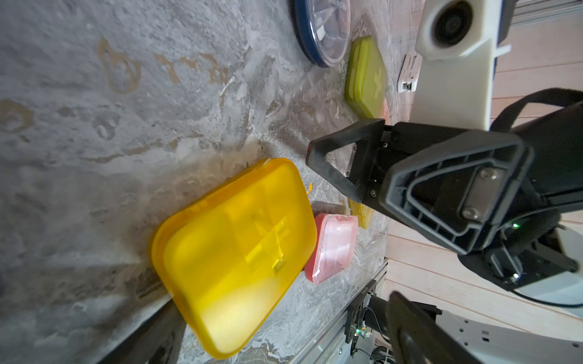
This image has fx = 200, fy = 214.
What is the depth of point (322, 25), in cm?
14.8
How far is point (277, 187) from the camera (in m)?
0.119
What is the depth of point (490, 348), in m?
0.302
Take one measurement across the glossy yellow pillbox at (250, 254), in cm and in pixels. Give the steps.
Physical size ≈ 9.0 cm
Edge pixels: (175, 302), (312, 216)
Size in the image = sqrt((312 - 175)^2 + (302 - 216)^2) = 162 px
